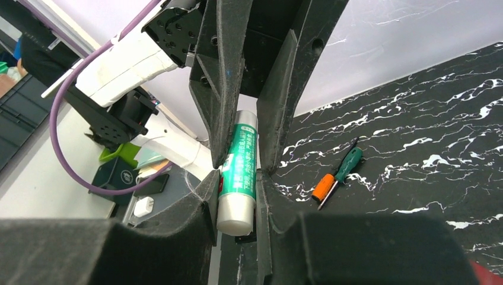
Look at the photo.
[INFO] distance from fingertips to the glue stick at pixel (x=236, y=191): 2.4 cm
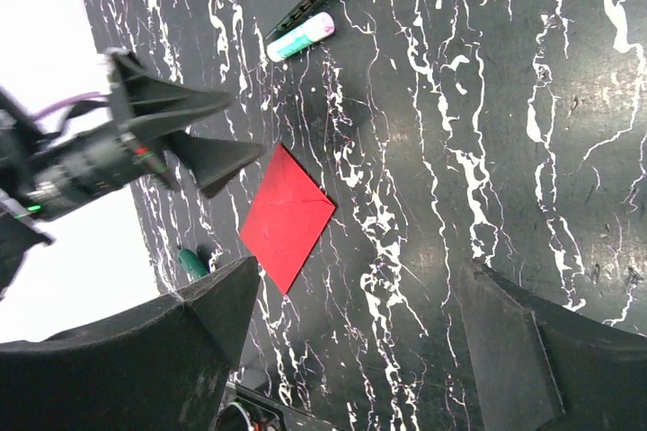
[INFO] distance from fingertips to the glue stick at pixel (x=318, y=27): 29.3 cm
